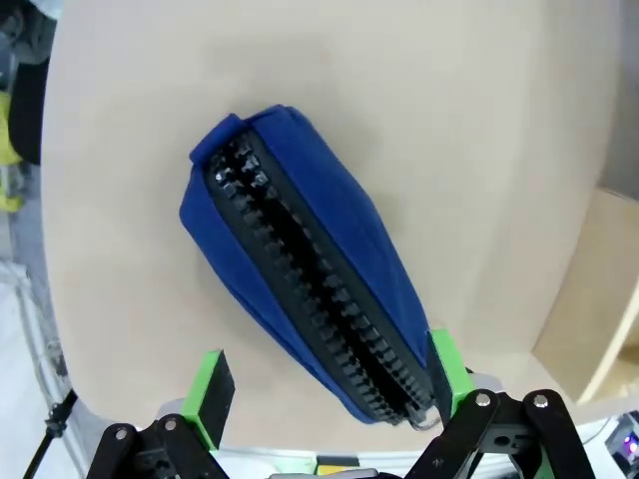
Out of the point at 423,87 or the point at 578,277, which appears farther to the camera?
the point at 578,277

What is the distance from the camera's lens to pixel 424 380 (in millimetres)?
183

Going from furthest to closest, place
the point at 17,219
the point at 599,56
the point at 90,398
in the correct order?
1. the point at 17,219
2. the point at 90,398
3. the point at 599,56

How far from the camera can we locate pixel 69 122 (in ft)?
0.673

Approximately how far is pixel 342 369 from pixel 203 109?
0.178 meters

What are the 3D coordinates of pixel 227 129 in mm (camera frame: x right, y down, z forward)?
(-41, -51, 152)

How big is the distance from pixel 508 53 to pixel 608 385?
337mm

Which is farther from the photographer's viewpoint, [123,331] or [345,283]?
[123,331]

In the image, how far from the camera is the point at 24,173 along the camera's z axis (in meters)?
0.957

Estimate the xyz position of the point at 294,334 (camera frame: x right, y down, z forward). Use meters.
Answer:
(-0.012, 0.042, 0.164)

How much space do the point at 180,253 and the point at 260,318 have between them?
0.357 feet

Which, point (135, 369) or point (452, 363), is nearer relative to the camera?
point (452, 363)

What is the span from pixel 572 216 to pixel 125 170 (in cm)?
36.5

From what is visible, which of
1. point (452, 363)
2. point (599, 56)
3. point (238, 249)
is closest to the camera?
point (452, 363)

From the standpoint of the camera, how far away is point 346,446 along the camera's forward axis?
0.344 metres

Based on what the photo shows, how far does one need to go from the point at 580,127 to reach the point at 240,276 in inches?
11.48

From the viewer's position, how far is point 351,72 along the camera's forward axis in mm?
216

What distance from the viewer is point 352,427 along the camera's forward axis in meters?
0.333

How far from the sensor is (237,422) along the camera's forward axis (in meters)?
0.318

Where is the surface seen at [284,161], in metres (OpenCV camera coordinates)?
(-0.015, -0.035, 0.149)

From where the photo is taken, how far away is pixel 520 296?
0.960 ft

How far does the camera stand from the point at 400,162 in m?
0.240

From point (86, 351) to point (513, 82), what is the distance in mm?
426
